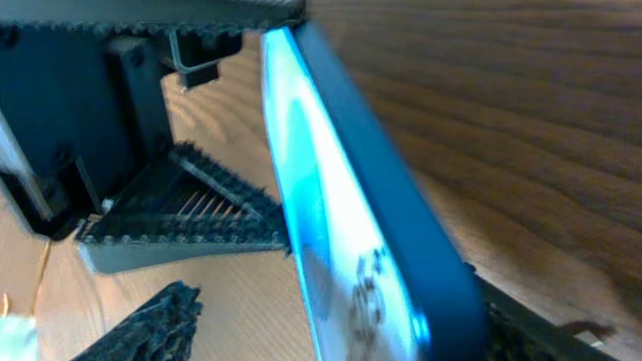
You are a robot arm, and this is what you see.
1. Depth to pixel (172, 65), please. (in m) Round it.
0.18 m
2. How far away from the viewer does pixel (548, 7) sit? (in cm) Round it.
14 cm
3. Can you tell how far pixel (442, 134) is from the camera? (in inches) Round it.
6 in
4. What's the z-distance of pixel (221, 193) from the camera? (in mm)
157 mm
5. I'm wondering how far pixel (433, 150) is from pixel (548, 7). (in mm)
65 mm
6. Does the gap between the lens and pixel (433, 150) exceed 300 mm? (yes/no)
no
